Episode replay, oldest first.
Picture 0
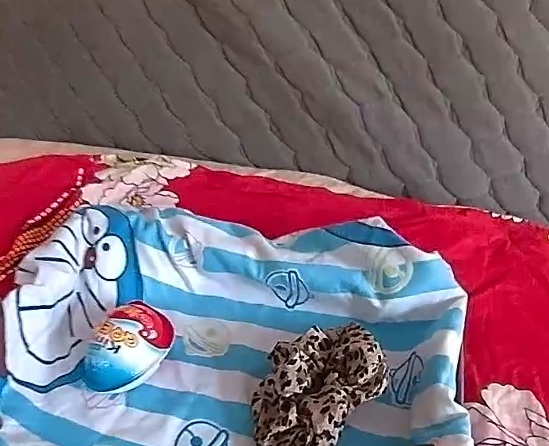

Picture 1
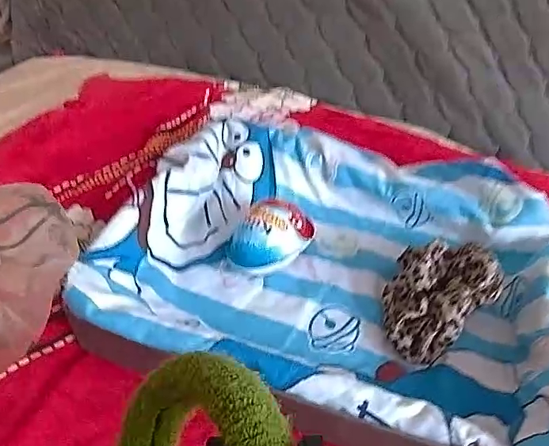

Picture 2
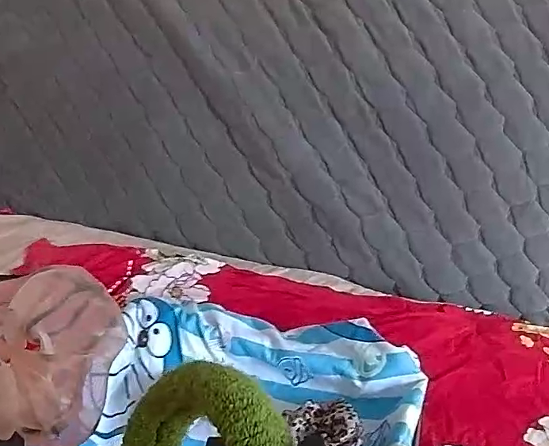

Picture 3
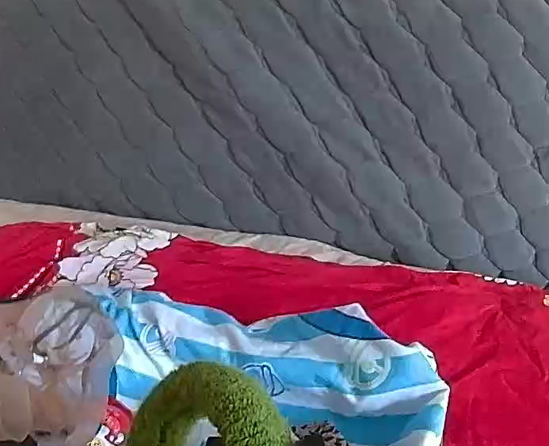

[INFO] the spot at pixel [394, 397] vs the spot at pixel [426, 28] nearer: the spot at pixel [394, 397]
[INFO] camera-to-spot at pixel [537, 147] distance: 47 centimeters
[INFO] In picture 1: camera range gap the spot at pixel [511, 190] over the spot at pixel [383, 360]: 6 centimeters
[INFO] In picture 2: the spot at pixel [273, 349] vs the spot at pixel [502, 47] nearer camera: the spot at pixel [273, 349]
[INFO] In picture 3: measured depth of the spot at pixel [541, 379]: 33 centimeters
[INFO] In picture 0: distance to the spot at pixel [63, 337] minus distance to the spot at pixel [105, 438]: 6 centimeters
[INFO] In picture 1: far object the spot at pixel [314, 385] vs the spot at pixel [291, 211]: the spot at pixel [291, 211]
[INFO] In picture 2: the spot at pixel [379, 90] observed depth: 60 centimeters
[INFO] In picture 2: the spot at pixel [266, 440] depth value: 10 centimeters
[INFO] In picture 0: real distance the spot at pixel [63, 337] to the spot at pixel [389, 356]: 24 centimeters
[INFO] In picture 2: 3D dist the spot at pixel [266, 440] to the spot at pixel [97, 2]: 71 centimeters
